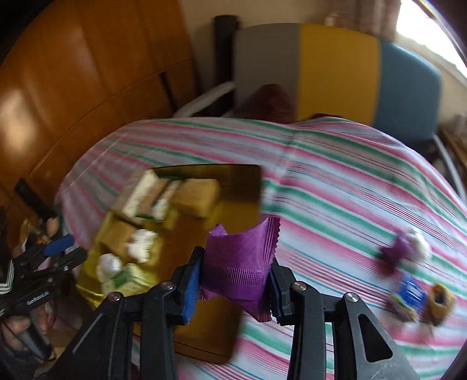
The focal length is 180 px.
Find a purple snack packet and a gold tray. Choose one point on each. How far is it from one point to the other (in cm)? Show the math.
Purple snack packet: at (241, 263), depth: about 8.6 cm
Gold tray: at (242, 183), depth: about 30.4 cm
Offset across the image: about 6.6 cm
Depth offset = 30.4 - 8.6 = 21.8 cm
Straight-line distance = sqrt(offset across the image^2 + depth offset^2) = sqrt(6.6^2 + 21.8^2) = 22.8 cm
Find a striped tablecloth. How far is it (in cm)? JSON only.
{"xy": [336, 175], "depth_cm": 30.2}
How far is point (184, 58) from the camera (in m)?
0.960
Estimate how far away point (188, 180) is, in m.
0.296
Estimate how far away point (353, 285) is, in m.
0.186
